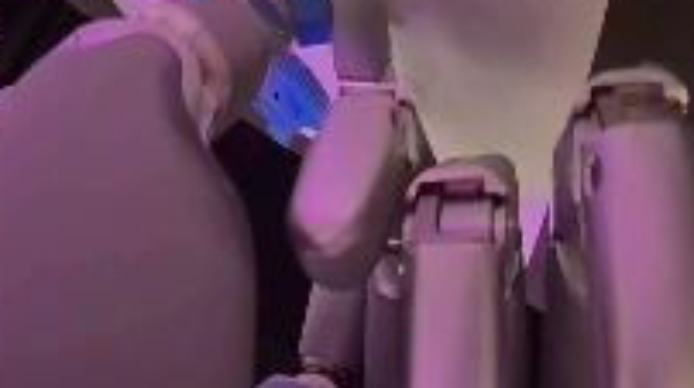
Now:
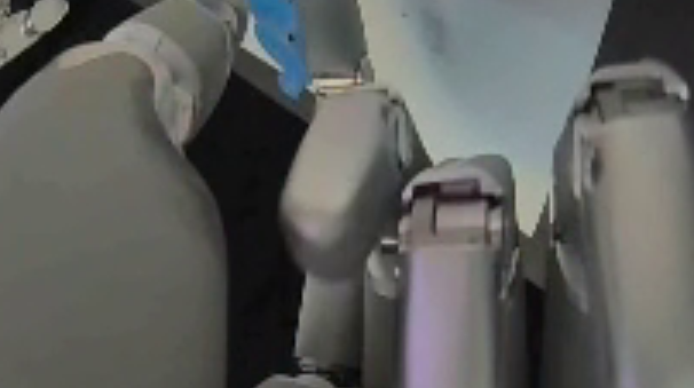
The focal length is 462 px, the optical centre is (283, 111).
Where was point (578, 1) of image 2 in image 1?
[554, 72]
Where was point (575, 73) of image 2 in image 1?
[554, 134]
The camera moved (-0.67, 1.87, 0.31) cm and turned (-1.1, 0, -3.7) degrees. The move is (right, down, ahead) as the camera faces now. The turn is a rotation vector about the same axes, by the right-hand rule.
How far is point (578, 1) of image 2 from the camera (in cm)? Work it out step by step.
Match in image 1: (554, 72)
Lens distortion: too large to triangulate
Depth by eye ≈ 11.3 cm
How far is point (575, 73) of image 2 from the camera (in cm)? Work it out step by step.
Match in image 1: (554, 134)
Lens distortion: too large to triangulate
Depth by eye ≈ 13.0 cm
